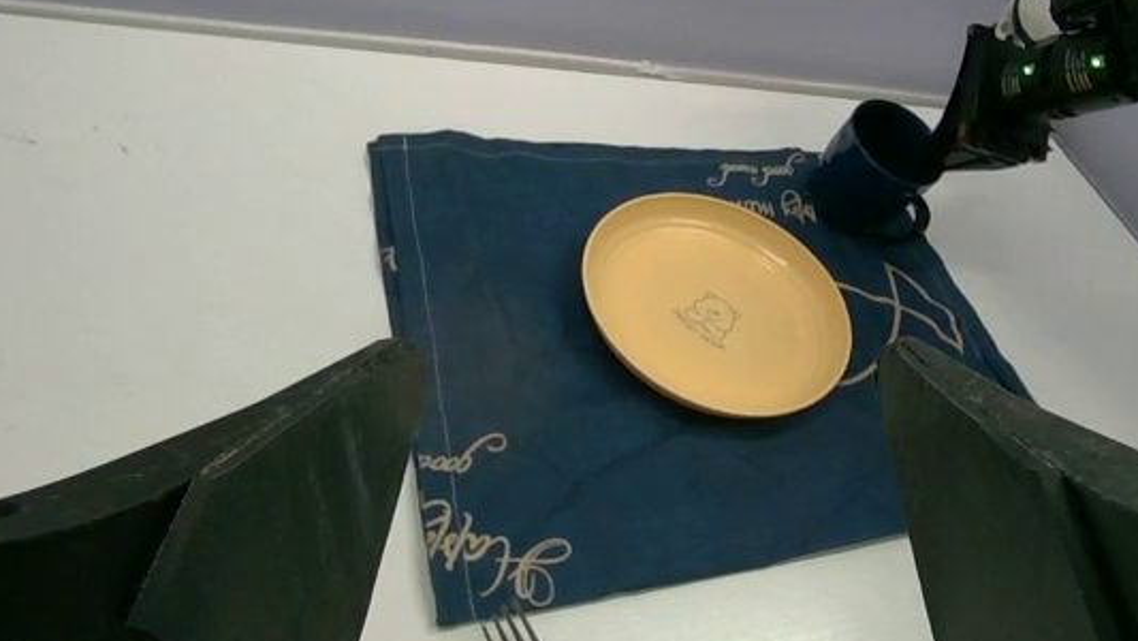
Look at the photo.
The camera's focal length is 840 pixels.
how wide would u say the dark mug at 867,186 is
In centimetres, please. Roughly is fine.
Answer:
about 9 centimetres
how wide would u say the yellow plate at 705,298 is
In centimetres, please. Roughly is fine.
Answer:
about 20 centimetres
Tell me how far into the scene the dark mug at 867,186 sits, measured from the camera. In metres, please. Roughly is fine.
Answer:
about 0.68 metres
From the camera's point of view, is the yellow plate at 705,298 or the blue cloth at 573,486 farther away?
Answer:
the yellow plate
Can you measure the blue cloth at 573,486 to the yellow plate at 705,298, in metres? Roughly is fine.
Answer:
about 0.18 metres
